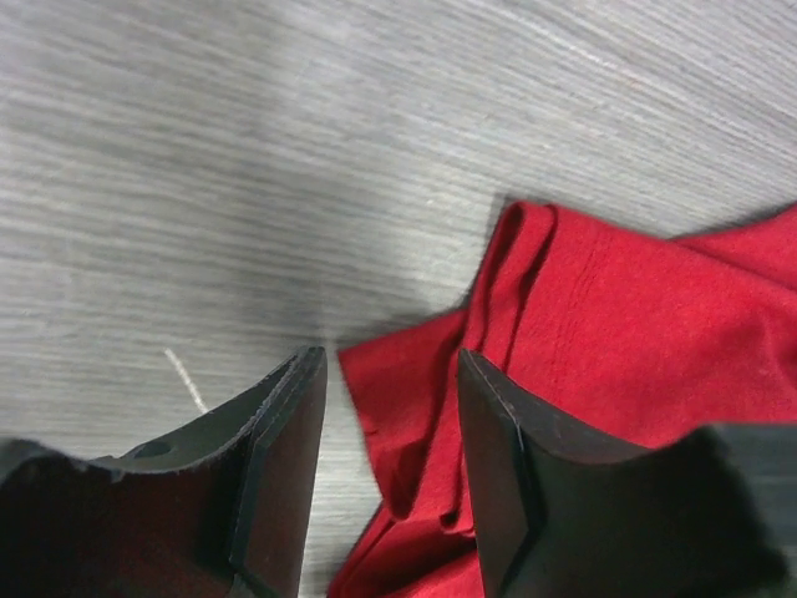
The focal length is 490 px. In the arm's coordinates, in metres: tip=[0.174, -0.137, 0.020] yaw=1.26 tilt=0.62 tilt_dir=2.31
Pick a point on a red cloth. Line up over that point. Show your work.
Red cloth: pixel (649, 336)
Where the gripper would land: (381, 351)
Error right in the picture: about 0.106 m
Error up in the picture: about -0.008 m, after correcting for the viewing angle (in raw pixels, the point is above the landing spot)
Picture right, in the arm's axes = (cos(yaw), sin(yaw)) = (cos(1.26), sin(1.26)) = (0.306, 0.952)
Picture up, in the arm's axes = (-sin(yaw), cos(yaw)) = (-0.952, 0.306)
Move = error right * picture right + error up * picture up = 0.106 * (0.306, 0.952) + (-0.008) * (-0.952, 0.306) = (0.040, 0.098) m
Target = tip + move = (0.174, -0.137) + (0.040, 0.098) = (0.214, -0.039) m
Length of the move = sqrt(0.040^2 + 0.098^2) = 0.106 m
Lined up already (within 0.02 m)? 0.106 >= 0.02, so no
